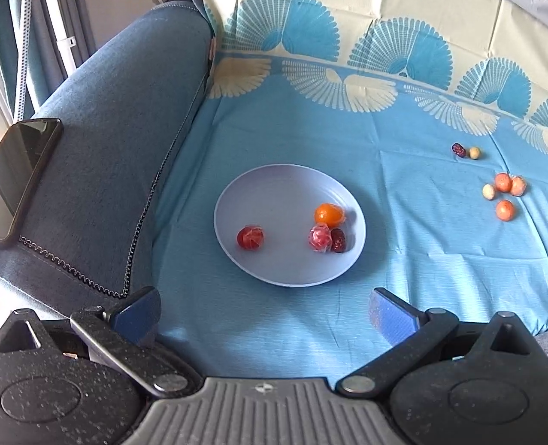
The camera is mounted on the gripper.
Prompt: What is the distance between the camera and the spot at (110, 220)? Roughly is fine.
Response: approx. 297 millimetres

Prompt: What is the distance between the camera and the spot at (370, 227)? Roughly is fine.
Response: approx. 433 millimetres

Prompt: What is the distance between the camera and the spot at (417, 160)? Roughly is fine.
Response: approx. 528 millimetres

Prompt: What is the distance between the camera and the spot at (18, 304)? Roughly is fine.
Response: approx. 224 millimetres

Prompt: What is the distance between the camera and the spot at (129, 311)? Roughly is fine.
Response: approx. 103 millimetres

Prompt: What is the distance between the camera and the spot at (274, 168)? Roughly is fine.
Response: approx. 457 millimetres

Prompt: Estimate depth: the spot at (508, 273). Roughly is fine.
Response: approx. 393 millimetres

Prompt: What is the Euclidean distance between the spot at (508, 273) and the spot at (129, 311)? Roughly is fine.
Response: approx. 509 millimetres

